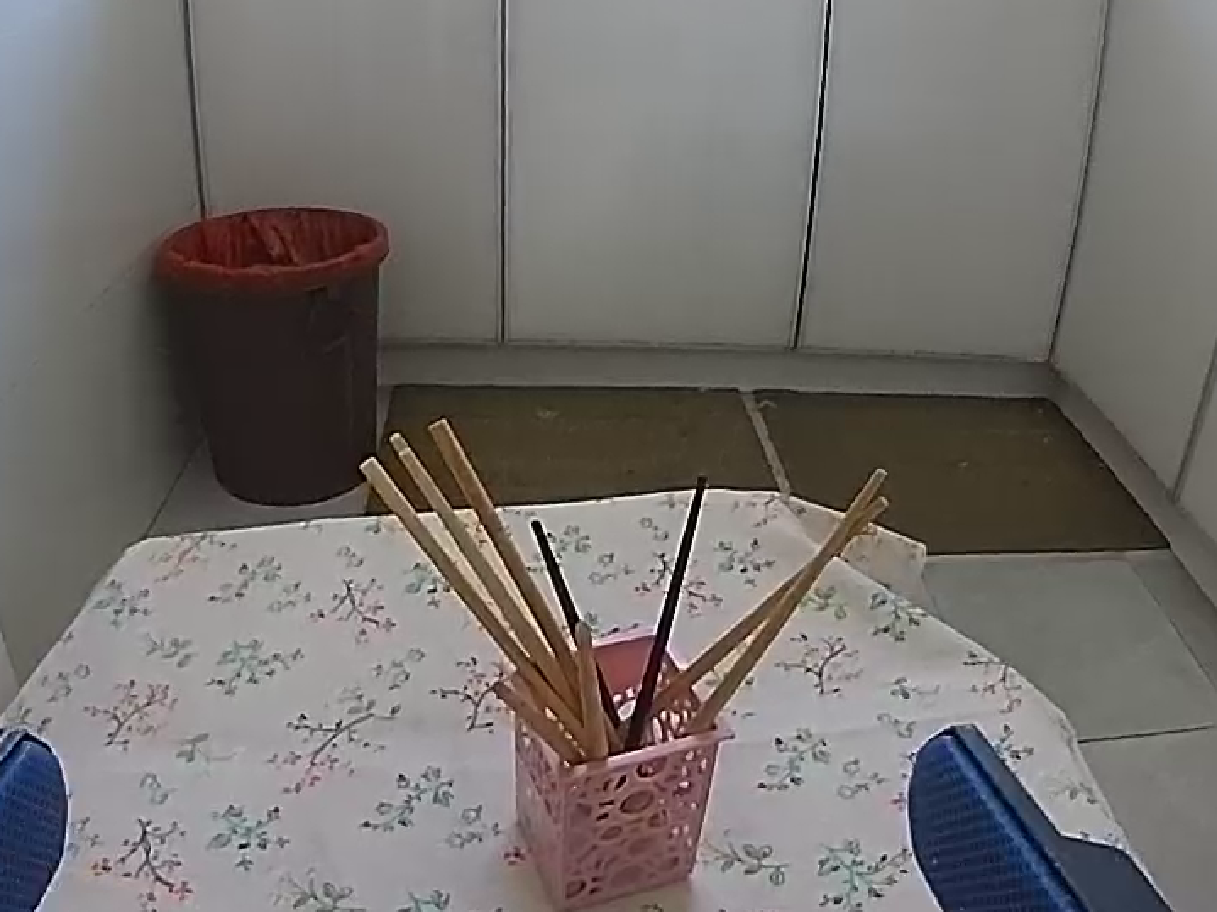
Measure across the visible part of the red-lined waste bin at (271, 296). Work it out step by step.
Real size ≈ 23.2 cm
Opposite edges: (176, 355), (374, 355)
Apparent size = 374 - 176 = 198 px
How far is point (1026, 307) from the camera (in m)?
1.354
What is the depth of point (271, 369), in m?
1.132
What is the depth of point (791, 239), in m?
1.325
